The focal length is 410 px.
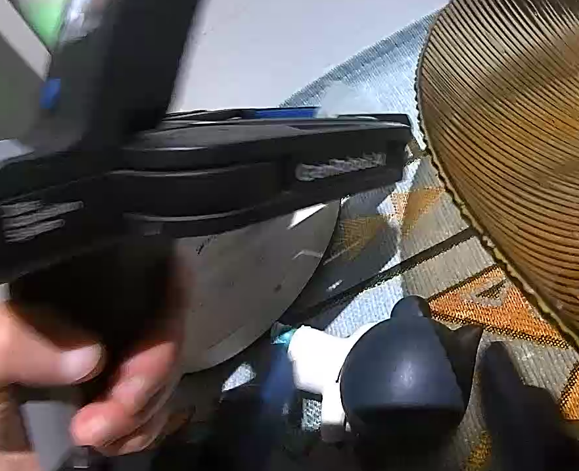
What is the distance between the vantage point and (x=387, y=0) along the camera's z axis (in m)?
0.230

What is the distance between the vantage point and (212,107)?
0.273 meters

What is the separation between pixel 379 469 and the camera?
0.112 meters

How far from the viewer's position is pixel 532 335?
0.106 meters

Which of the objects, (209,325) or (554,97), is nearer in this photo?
(554,97)

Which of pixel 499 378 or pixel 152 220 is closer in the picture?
pixel 152 220

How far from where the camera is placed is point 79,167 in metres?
0.062

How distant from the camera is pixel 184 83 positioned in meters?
0.259

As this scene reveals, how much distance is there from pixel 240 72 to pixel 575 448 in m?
0.268

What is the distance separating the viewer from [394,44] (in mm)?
247

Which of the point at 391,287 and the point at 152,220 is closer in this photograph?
the point at 152,220

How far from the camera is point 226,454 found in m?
0.078

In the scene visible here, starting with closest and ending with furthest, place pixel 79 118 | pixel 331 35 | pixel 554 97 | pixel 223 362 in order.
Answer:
pixel 79 118 < pixel 554 97 < pixel 223 362 < pixel 331 35

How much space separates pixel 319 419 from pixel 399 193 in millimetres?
105

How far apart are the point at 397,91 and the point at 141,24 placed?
0.197 m

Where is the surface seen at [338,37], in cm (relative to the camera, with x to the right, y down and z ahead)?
(2.7, -13.2, 24.7)

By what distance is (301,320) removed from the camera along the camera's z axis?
0.167m

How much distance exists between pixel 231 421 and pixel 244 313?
85mm

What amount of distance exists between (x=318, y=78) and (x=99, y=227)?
232 millimetres

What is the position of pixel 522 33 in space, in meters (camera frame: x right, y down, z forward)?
(0.088, -0.083, 0.128)

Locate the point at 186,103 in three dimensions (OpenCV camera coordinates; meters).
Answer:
(-0.075, -0.091, 0.268)

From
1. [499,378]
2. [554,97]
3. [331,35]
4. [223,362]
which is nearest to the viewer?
[499,378]

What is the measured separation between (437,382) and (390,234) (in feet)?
0.275
